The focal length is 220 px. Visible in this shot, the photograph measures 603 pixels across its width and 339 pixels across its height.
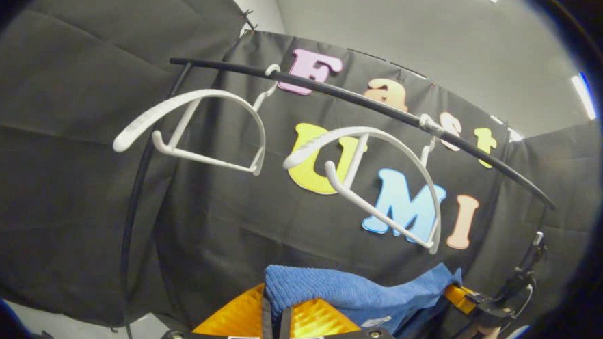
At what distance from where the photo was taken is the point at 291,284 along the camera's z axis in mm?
111

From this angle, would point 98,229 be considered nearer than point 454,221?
Yes

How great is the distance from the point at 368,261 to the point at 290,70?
1.090 meters

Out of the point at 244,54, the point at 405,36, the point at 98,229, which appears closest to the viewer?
the point at 98,229

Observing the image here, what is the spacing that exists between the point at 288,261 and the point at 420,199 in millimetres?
658

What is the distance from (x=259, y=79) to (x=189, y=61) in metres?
0.706

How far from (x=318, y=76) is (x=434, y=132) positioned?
869 mm

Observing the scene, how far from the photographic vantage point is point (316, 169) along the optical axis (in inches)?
36.79

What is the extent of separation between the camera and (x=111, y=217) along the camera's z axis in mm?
595

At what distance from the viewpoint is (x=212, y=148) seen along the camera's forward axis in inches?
35.56

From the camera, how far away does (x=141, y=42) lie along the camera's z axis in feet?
1.649

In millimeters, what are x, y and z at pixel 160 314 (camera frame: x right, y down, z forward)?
(-793, 994, 809)

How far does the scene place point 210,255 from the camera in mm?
817

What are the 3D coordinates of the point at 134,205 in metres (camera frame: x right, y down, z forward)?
(-0.371, 0.093, 0.378)

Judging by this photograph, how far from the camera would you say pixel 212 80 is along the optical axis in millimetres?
950

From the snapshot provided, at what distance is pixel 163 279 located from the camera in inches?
32.18

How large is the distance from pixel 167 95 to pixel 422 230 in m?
1.287

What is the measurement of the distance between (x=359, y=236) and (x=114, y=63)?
1.208 metres

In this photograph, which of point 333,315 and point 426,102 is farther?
point 426,102

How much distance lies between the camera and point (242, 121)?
936 mm

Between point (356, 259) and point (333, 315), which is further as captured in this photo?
point (356, 259)

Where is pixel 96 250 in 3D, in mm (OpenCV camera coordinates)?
(-797, 377, 515)

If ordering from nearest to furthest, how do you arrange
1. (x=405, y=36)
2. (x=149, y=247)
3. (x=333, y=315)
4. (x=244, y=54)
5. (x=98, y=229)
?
(x=333, y=315), (x=98, y=229), (x=149, y=247), (x=244, y=54), (x=405, y=36)
